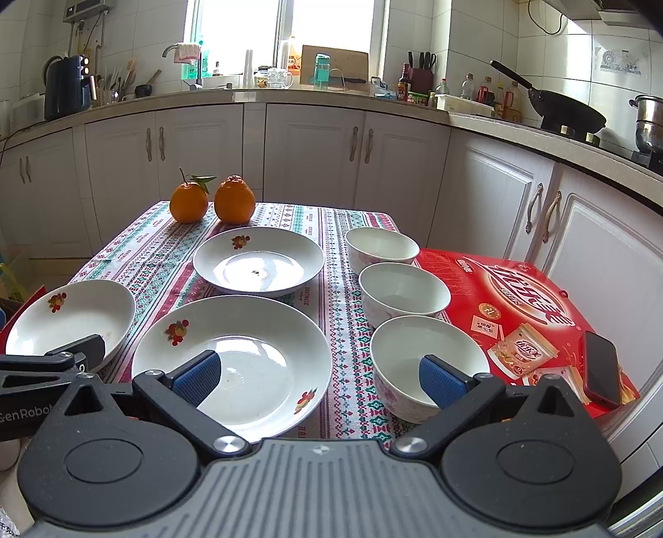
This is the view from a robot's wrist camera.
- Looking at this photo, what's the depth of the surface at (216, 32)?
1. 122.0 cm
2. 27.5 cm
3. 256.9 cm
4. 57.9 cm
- 1.
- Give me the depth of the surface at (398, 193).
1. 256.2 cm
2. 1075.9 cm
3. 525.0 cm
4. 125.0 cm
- 4.
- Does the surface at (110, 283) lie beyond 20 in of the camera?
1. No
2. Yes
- 1.
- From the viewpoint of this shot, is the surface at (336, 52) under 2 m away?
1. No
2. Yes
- 2.
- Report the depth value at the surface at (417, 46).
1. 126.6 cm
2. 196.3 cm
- 1.
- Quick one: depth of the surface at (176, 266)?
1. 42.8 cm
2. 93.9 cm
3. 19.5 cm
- 1.
